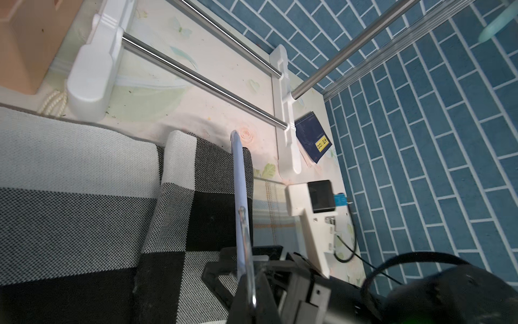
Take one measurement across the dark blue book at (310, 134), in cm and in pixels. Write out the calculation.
True size ≈ 13.3 cm
Opposite edges: (300, 117), (323, 154)
Size in the image = √((323 − 300)² + (154 − 117)²) = 44 px
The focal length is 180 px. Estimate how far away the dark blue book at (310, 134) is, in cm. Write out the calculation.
Distance = focal length × true size ÷ size in the image = 180 × 13.3 ÷ 44 = 54.4 cm
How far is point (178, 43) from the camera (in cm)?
35.2
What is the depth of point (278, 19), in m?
0.511
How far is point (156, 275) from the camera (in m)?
0.200
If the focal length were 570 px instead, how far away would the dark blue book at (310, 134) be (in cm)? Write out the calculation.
Distance = focal length × true size ÷ size in the image = 570 × 13.3 ÷ 44 = 172.3 cm
